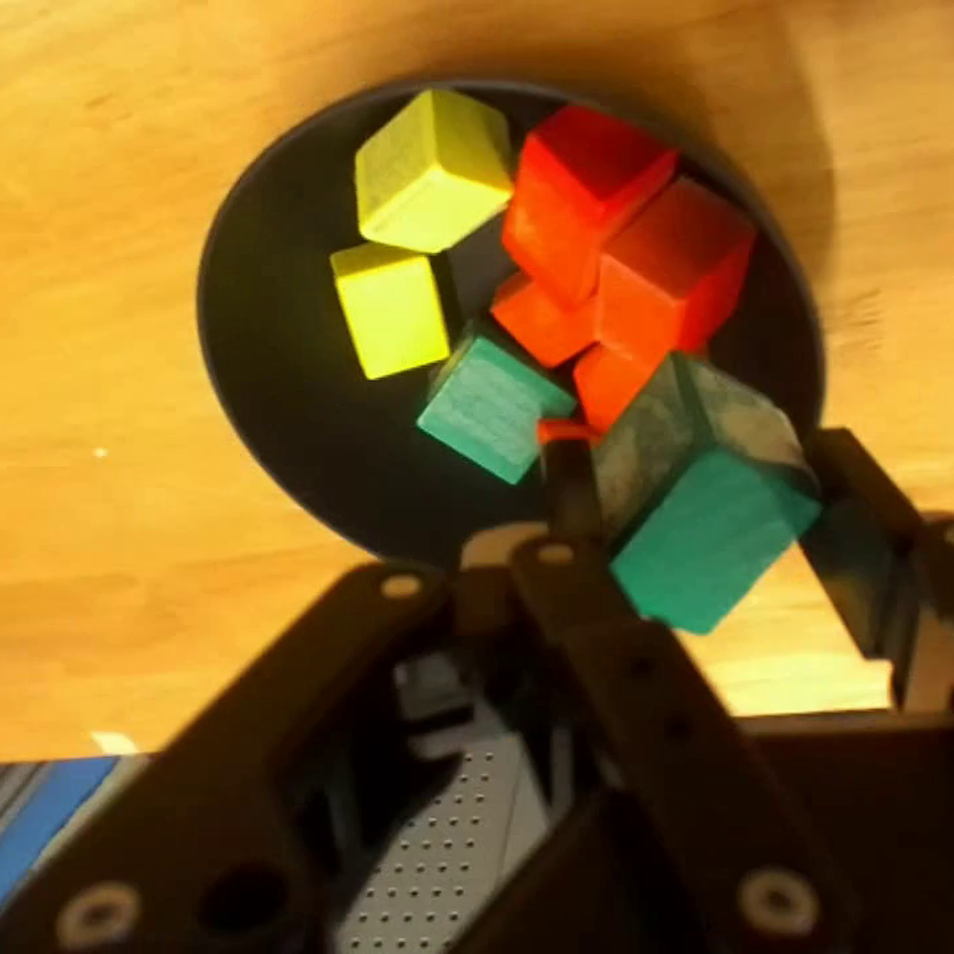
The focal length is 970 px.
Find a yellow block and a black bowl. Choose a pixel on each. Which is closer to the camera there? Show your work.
Yellow block: pixel (435, 170), depth ≈ 24.3 cm
Black bowl: pixel (322, 422), depth ≈ 30.0 cm
Depths: 24.3 < 30.0
Closer: yellow block
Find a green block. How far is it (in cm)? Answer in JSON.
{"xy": [500, 395], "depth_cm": 29.9}
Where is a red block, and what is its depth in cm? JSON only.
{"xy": [676, 263], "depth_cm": 25.3}
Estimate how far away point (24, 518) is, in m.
0.42
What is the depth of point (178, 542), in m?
0.42
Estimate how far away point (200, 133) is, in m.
0.29
